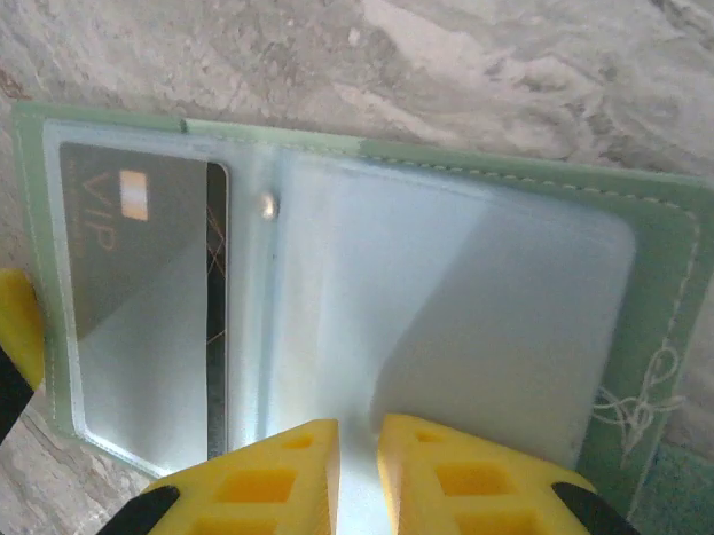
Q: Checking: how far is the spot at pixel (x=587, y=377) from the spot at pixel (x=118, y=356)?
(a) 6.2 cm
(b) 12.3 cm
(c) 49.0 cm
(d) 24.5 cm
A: (b) 12.3 cm
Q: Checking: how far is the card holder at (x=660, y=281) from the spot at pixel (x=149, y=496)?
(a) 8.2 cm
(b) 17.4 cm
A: (a) 8.2 cm
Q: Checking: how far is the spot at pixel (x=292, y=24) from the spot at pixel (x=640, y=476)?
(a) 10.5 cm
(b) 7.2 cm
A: (a) 10.5 cm
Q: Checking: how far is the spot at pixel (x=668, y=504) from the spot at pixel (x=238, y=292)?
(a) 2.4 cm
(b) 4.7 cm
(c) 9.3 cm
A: (c) 9.3 cm
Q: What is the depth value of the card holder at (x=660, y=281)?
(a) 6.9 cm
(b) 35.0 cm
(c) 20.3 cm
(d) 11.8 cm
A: (a) 6.9 cm
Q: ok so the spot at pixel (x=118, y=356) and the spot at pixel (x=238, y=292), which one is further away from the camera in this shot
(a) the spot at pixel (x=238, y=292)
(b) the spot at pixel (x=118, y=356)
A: (b) the spot at pixel (x=118, y=356)
